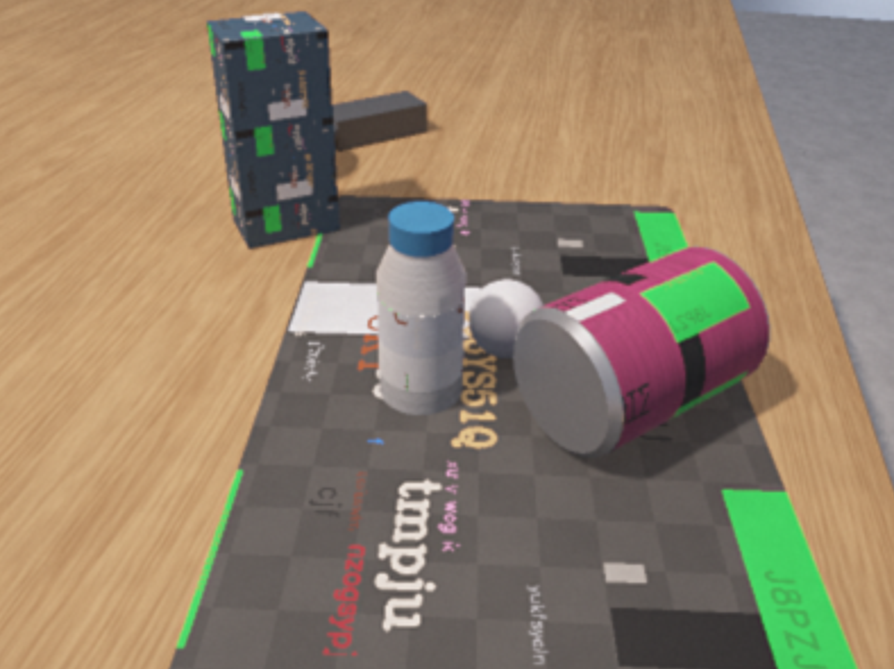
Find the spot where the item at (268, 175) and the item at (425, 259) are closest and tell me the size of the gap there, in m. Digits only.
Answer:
0.155
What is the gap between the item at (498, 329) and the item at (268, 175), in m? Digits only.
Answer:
0.150
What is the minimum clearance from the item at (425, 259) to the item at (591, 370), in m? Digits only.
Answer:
0.026
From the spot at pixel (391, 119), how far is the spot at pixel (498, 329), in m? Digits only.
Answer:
0.322
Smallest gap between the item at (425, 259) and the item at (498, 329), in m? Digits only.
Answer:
0.014
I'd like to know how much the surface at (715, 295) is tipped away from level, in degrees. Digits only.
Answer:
31
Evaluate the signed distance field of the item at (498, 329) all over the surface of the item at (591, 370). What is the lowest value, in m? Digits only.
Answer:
0.016
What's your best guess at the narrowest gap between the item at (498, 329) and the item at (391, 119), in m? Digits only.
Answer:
0.273
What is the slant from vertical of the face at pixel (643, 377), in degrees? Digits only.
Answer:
29
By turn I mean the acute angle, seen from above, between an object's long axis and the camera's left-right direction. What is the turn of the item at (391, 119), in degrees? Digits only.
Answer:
31
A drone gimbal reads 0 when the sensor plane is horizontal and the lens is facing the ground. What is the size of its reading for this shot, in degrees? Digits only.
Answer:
54
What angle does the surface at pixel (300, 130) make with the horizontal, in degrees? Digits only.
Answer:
90
